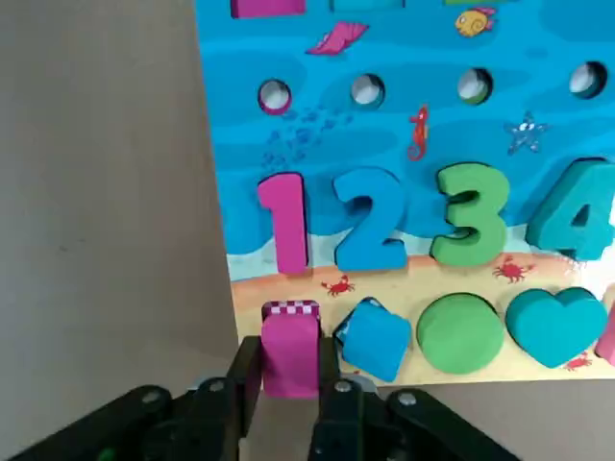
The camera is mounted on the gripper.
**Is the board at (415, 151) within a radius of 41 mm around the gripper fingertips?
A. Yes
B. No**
B

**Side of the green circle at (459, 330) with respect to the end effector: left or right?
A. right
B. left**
A

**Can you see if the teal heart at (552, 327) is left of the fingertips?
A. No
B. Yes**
A

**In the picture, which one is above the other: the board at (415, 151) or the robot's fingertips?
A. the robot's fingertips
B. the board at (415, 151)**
B

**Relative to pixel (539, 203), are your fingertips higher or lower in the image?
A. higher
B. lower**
B

